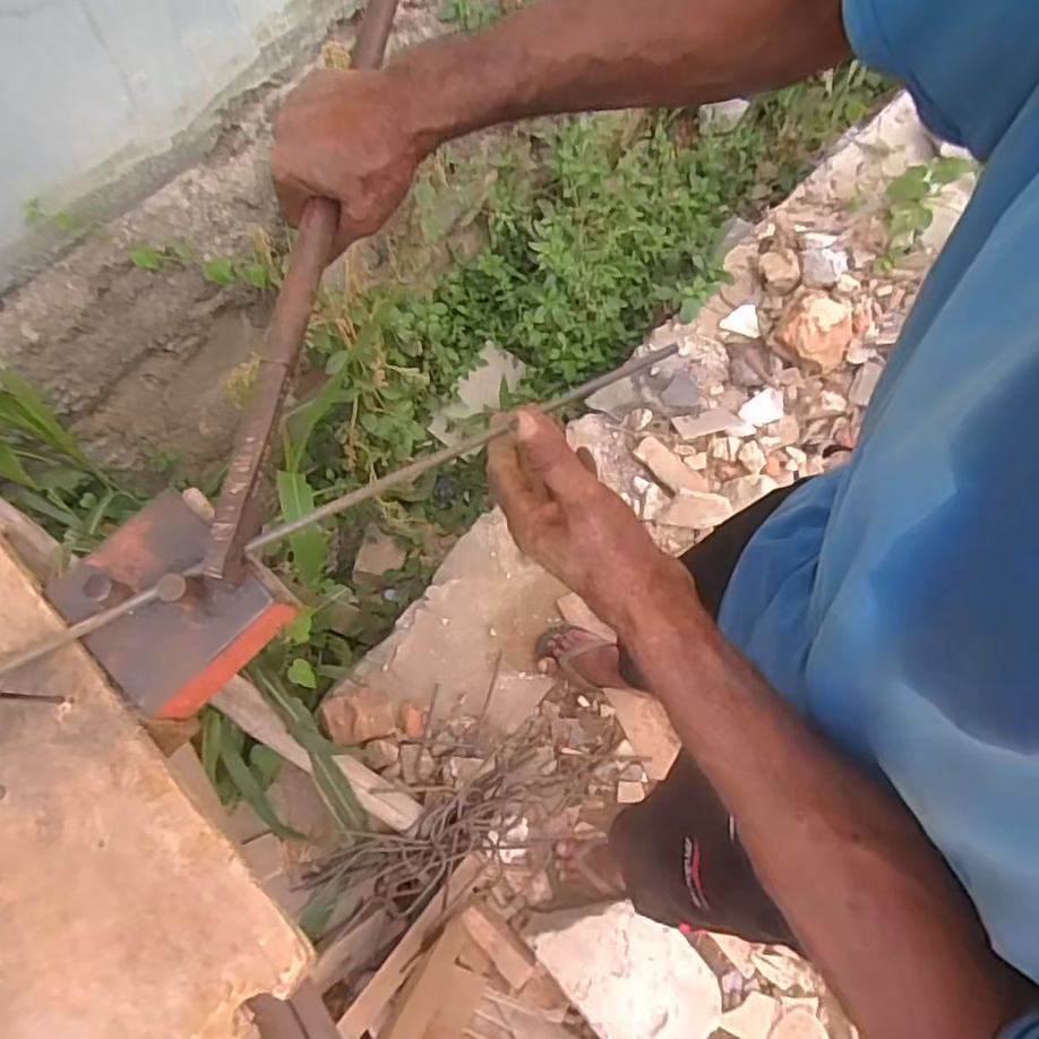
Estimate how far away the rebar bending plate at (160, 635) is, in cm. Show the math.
Edges: (104, 541), (234, 676)
True span ≈ 10.7 cm
Span in the image = √((234 - 104)² + (676 - 541)²) = 187 px
Focal length ≈ 680 px
Distance from the camera = focal length × true span / span in the image = 680 × 10.7 / 187 = 38.9 cm
